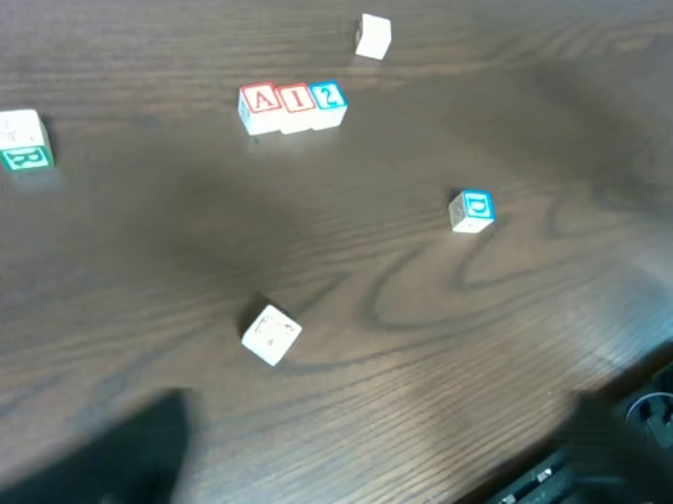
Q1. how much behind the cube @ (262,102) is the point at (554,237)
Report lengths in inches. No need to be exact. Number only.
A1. 3

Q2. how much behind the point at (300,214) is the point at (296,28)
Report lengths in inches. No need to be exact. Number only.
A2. 3

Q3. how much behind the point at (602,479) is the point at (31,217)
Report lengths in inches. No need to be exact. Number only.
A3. 11

